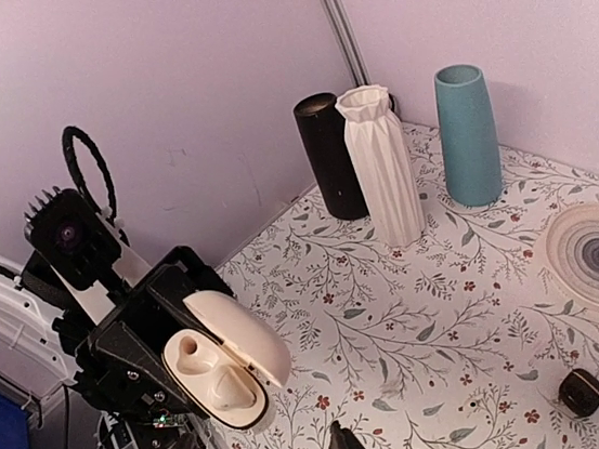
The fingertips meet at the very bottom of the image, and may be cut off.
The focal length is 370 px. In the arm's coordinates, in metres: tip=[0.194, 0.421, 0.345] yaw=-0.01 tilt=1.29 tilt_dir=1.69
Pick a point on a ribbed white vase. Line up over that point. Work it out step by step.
Ribbed white vase: pixel (375, 143)
Going straight down, the gripper lands: below the image
Offset right in the image ≈ 0.095 m
Offset up in the image ≈ 0.373 m
Image right, in the arm's axes = (cos(yaw), sin(yaw)) = (cos(-0.01), sin(-0.01)) = (1.000, -0.010)
Image up, in the arm's axes = (-sin(yaw), cos(yaw)) = (0.010, 1.000)
Move = offset right × image right + offset up × image up = 0.095 × (1.000, -0.010) + 0.373 × (0.010, 1.000) = (0.099, 0.372) m
New position = tip + move = (0.194, 0.421) + (0.099, 0.372) = (0.293, 0.793) m
Distance to move = √(0.099² + 0.372²) = 0.385 m
Lined up to begin with (within 0.02 m)? 0.385 ≥ 0.02, so no
